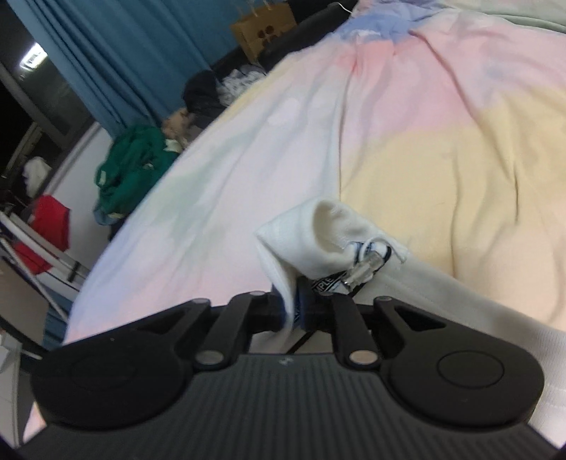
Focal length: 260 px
Depth reading at the spot at pixel <480, 270>? Use a full sentence.
=> The spot at pixel <480, 270> appears at a camera distance of 0.132 m.
what is distance of the spot at pixel <503, 239> to the camera
Use a full sentence.
=> From the viewpoint of this photo, the spot at pixel <503, 239> is 0.131 m away.
Could you estimate how far the spot at pixel <200, 171> is from the camera? Use a full sentence.
=> The spot at pixel <200, 171> is at a depth of 0.329 m.
How much distance lies between the spot at pixel <413, 11> and the spot at pixel <102, 315>, point to point? Use a full sentence.
=> Taking depth into account, the spot at pixel <413, 11> and the spot at pixel <102, 315> are 0.800 m apart.
Not the pixel distance, the real one: how far is the spot at pixel <480, 270> from the spot at pixel <200, 171>? Use a full sentence.
=> In the real scene, the spot at pixel <480, 270> and the spot at pixel <200, 171> are separated by 0.322 m, point to point.
The spot at pixel <102, 315> and the spot at pixel <237, 58>: how much farther off is the second one? Use a full sentence.
=> Along the depth axis, the spot at pixel <237, 58> lies beyond the spot at pixel <102, 315> by 0.958 m.
How far is it from the spot at pixel <353, 163> over to the spot at pixel <237, 58>? Use a full sentence.
=> Measured in 3D, the distance from the spot at pixel <353, 163> to the spot at pixel <237, 58> is 1.355 m.
Relative to the camera, is the spot at pixel <353, 163> farther off than the spot at pixel <413, 11>? Yes or no?
=> no
